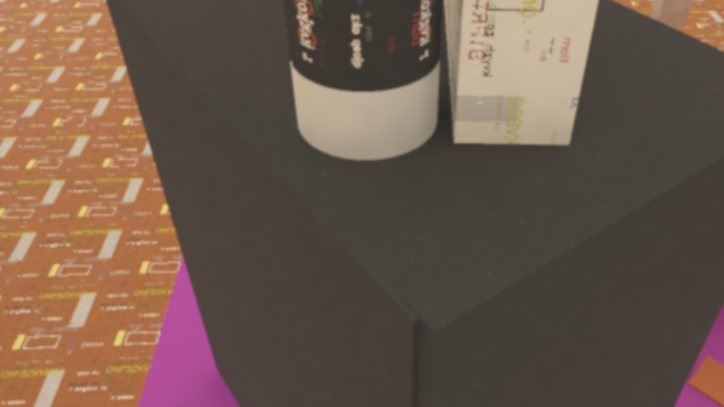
Going straight from the tile at (718, 383) to pixel (699, 388) covers 1.1 inches.
Along the camera's viewing axis, pixel (699, 388) is 30.0 inches out.
Seen from the camera, the tile at (718, 383) lies at a depth of 30.1 inches.
From the viewpoint of this photo, pixel (258, 325) is 20.2 inches away.
Pixel (665, 6) and pixel (258, 325) sit about 71.8 inches from each other.
Of pixel (196, 293) and pixel (143, 19), the camera is farther from pixel (196, 293).
The real-world distance between pixel (143, 19) and pixel (196, 293) is approximately 13.4 inches.
